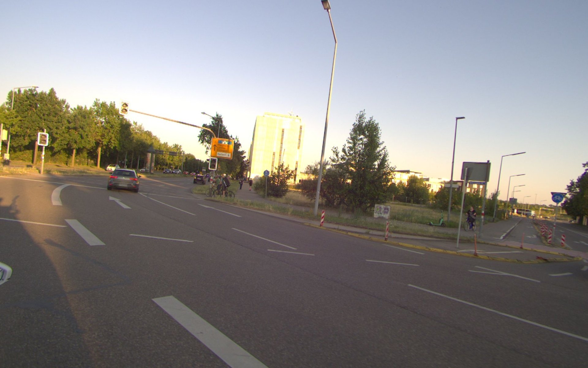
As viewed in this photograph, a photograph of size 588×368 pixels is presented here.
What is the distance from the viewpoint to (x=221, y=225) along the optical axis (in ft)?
33.7

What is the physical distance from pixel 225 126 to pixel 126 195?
32884 millimetres

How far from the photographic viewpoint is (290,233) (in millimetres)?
10643

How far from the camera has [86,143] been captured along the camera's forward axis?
5512cm

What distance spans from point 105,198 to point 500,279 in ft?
50.3

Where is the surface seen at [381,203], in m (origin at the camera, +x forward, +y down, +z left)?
(23.13, 0.80, -6.57)

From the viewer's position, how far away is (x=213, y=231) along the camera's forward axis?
29.2 ft

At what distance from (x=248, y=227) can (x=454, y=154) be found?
19435 mm

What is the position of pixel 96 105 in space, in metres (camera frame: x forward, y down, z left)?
(61.69, -16.97, 40.66)

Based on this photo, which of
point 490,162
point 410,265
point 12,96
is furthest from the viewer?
point 12,96

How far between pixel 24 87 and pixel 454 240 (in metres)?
52.2

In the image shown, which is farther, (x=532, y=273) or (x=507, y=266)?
(x=507, y=266)

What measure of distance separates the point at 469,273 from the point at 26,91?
56.3 meters

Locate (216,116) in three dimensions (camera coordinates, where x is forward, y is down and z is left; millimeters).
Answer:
(47675, -11432, 12372)

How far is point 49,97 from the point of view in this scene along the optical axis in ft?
144

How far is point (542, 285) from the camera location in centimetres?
744

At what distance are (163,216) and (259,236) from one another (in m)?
3.95

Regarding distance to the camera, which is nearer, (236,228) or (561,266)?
(236,228)

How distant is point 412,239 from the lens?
13419mm

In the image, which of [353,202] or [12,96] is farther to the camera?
[12,96]

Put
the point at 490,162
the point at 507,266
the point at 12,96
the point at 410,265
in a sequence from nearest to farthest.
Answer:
the point at 410,265, the point at 507,266, the point at 490,162, the point at 12,96

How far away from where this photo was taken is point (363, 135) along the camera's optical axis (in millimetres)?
23943

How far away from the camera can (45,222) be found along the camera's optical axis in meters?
7.12
